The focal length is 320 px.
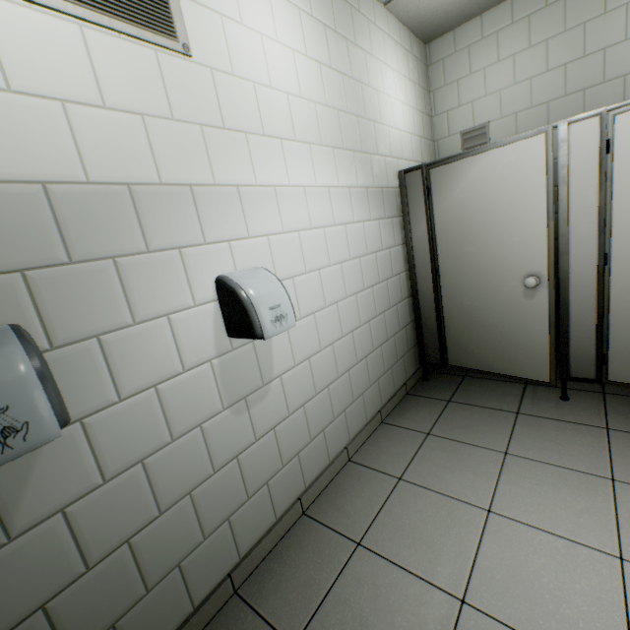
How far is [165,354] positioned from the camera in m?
1.26

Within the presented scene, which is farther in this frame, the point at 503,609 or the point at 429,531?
the point at 429,531

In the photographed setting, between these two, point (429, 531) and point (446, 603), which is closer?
point (446, 603)

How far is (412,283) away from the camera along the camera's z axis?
9.53ft

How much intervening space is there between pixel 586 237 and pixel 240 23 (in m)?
2.40

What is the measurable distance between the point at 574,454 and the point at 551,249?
4.25 feet

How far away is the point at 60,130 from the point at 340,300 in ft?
5.25

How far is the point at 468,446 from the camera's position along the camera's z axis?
7.04 feet

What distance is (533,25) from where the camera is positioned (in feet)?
9.18

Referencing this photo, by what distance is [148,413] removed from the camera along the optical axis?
1.21m

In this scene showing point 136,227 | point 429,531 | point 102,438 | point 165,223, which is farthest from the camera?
point 429,531

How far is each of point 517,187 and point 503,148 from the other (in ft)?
0.93

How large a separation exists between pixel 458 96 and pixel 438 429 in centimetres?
332

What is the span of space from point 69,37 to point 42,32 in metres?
0.07

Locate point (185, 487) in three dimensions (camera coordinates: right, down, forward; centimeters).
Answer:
(-54, 73, 133)

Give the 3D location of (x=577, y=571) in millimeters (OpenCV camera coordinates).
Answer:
(1100, 1076, 1321)

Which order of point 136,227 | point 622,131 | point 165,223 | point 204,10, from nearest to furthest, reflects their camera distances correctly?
point 136,227 < point 165,223 < point 204,10 < point 622,131

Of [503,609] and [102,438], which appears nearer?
[102,438]

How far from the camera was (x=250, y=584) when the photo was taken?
1.52 meters

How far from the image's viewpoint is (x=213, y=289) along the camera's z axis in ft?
4.66

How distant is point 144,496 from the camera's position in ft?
3.93

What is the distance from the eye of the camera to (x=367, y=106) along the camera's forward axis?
7.99ft

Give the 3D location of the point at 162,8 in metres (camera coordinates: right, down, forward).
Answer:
(-0.59, -1.20, 1.23)
